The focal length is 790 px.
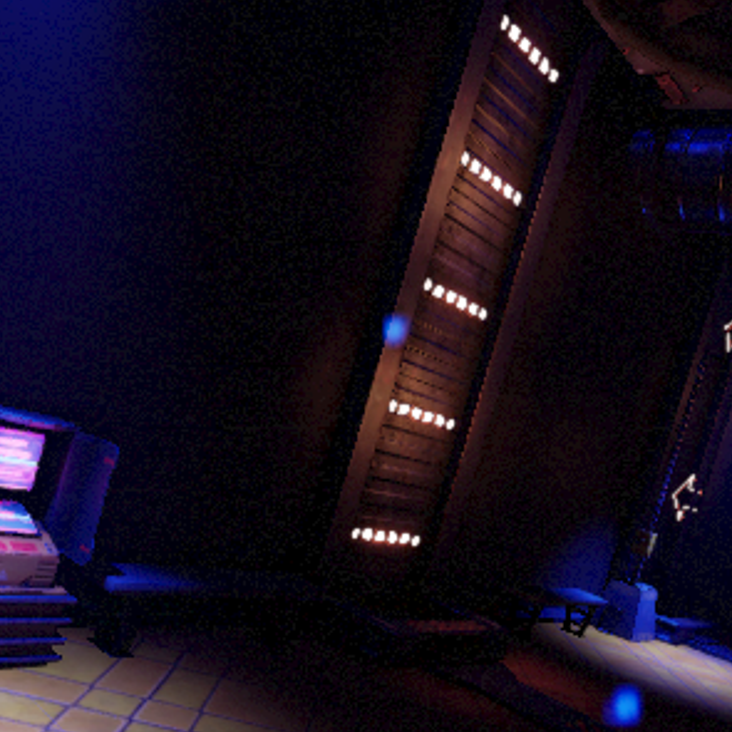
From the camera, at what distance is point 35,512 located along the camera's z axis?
7220mm

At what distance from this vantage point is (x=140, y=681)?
6.91 m

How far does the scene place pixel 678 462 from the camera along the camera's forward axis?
16886 millimetres

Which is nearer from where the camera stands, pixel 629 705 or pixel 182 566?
pixel 182 566

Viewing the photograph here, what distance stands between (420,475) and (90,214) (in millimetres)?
5366

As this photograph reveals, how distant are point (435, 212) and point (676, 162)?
5067 millimetres

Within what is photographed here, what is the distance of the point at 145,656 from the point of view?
7520 millimetres

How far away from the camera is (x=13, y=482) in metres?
7.12

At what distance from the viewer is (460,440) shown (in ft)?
37.8

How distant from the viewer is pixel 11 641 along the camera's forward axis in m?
6.50

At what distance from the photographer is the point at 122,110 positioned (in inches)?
318

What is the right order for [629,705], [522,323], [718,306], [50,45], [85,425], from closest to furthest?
[50,45]
[85,425]
[629,705]
[522,323]
[718,306]

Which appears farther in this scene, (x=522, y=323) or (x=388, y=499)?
(x=522, y=323)

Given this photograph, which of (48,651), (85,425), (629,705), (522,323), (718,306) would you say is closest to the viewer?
(48,651)

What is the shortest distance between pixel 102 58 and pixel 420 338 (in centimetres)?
472

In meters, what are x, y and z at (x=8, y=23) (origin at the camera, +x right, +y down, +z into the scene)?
(-2.74, -2.63, 7.40)

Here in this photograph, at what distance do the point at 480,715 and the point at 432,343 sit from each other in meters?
5.00

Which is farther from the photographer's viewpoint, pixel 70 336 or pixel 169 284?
pixel 169 284

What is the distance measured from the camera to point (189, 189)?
859 cm

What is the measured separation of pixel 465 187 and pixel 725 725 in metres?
8.21

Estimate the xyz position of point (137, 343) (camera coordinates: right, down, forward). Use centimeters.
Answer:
(-217, -14, 844)

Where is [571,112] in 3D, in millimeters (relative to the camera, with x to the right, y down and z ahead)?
(3042, -3565, 11797)

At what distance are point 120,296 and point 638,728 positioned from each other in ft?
24.7
